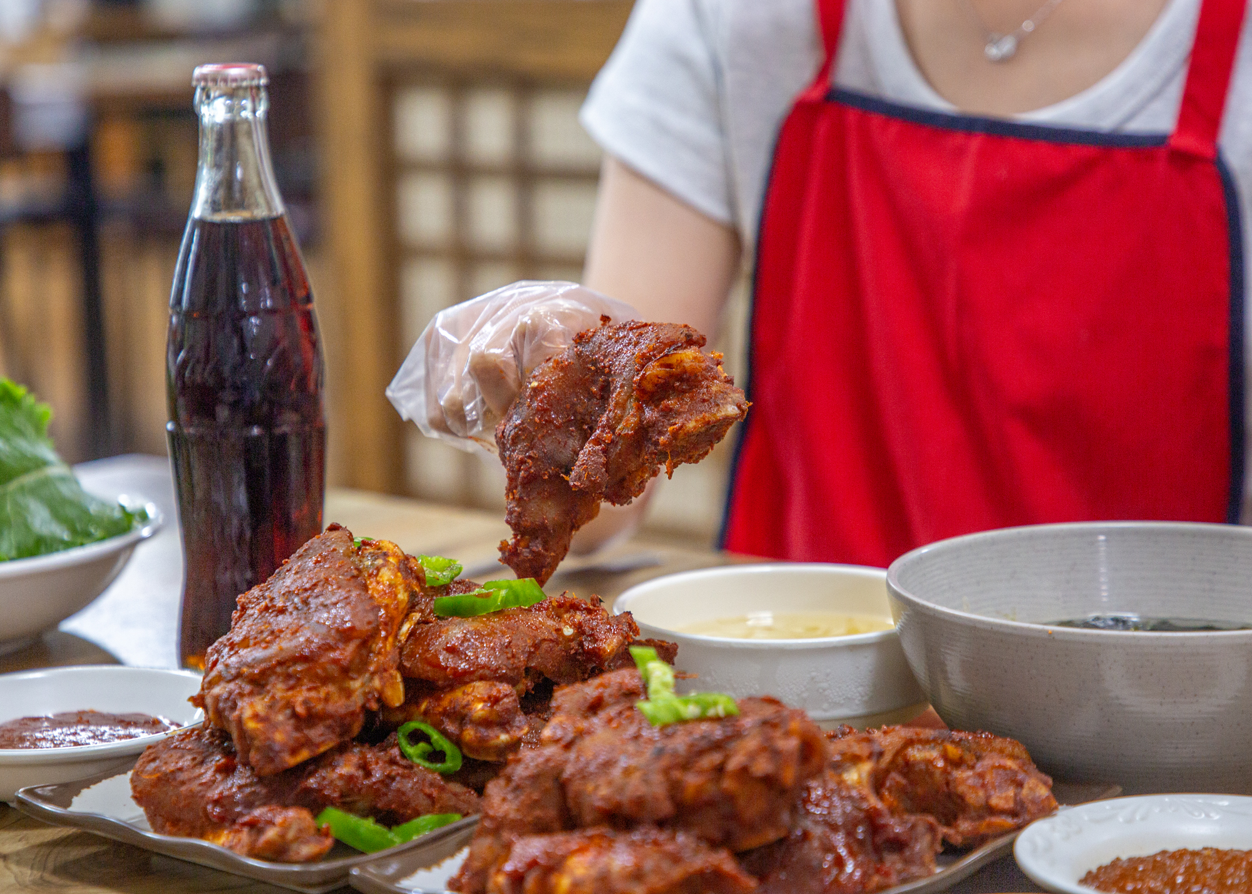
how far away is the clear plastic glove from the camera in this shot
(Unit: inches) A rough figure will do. 32
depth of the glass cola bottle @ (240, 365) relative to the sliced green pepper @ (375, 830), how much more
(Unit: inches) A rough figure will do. 7
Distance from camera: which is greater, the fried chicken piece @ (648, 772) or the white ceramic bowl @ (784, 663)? white ceramic bowl
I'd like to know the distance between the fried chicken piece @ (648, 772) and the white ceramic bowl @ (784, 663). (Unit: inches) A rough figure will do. 6
